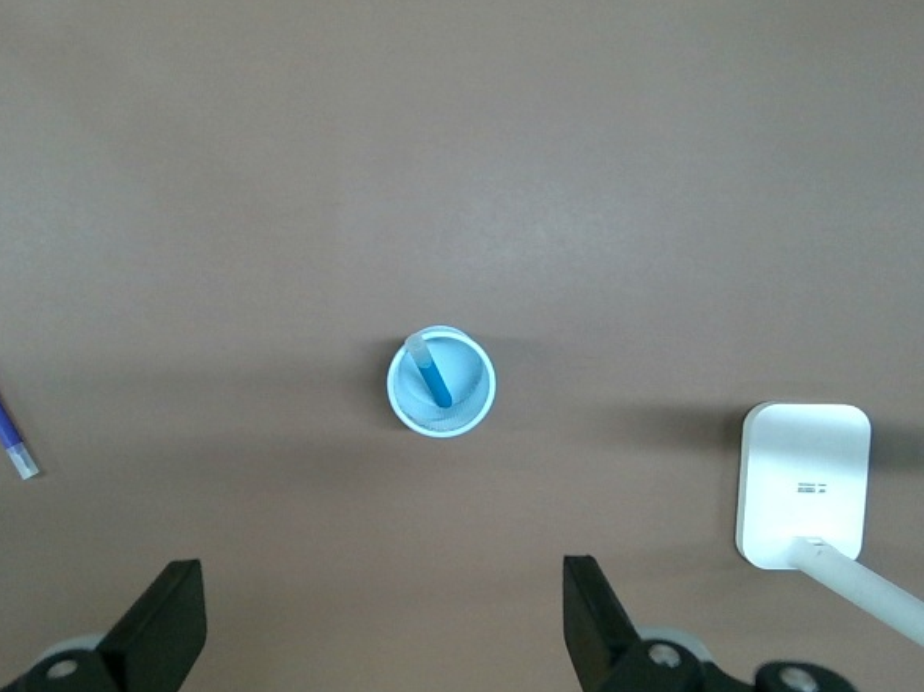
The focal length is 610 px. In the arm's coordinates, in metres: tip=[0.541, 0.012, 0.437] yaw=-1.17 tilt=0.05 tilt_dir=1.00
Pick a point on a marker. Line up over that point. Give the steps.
Marker: at (433, 376)
Going straight down, the gripper lands at: (419, 375)
Offset right in the picture ≈ 0.014 m
Offset up in the picture ≈ -0.001 m
Picture right, in the arm's axes = (cos(yaw), sin(yaw)) = (cos(-1.17), sin(-1.17)) = (0.390, -0.921)
Picture up, in the arm's axes = (-sin(yaw), cos(yaw)) = (0.921, 0.390)
Move = offset right × picture right + offset up × picture up = 0.014 × (0.390, -0.921) + (-0.001) × (0.921, 0.390) = (0.005, -0.013) m
Goal = tip + move = (0.541, 0.012) + (0.005, -0.013) = (0.546, -0.001) m
Length of the move = √(0.005² + (-0.013)²) = 0.014 m
Lined up already (within 0.02 m)? 0.014 < 0.02, so yes
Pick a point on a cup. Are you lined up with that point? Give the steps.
Cup: at (469, 412)
Going straight down, the gripper lands at: (419, 375)
Offset right in the picture ≈ 0.044 m
Offset up in the picture ≈ -0.029 m
Picture right, in the arm's axes = (cos(yaw), sin(yaw)) = (cos(-1.17), sin(-1.17)) = (0.390, -0.921)
Picture up, in the arm's axes = (-sin(yaw), cos(yaw)) = (0.921, 0.390)
Move = offset right × picture right + offset up × picture up = 0.044 × (0.390, -0.921) + (-0.029) × (0.921, 0.390) = (-0.010, -0.052) m
Goal = tip + move = (0.541, 0.012) + (-0.010, -0.052) = (0.531, -0.040) m
Length of the move = √((-0.010)² + (-0.052)²) = 0.053 m
Lined up (within 0.02 m)? 0.053 ≥ 0.02, so no
